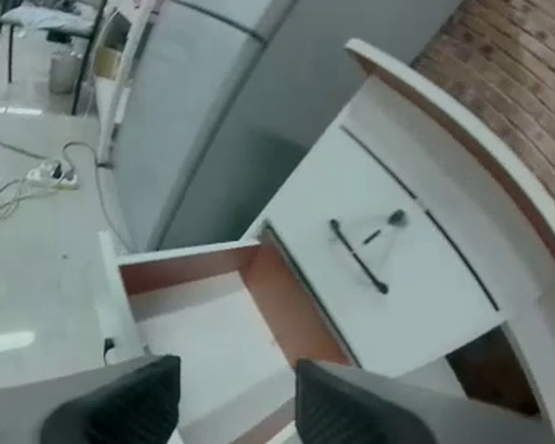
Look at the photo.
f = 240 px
<question>The surface at (122,229) is how far from the camera?</question>
<answer>It's about 733 millimetres away.</answer>
<question>Which one is farther, camera-wise: the surface at (418,53) or the surface at (278,29)?</question>
<answer>I think the surface at (418,53).</answer>
<question>Which is farther out, the surface at (125,166) or the surface at (47,360)?</question>
<answer>The surface at (125,166), it's more distant.</answer>
<question>the depth at the surface at (144,98)?</question>
<answer>Somewhere near 623 millimetres.</answer>
<question>Distance from the surface at (47,360) to the surface at (122,229)?</question>
<answer>approx 484 millimetres</answer>
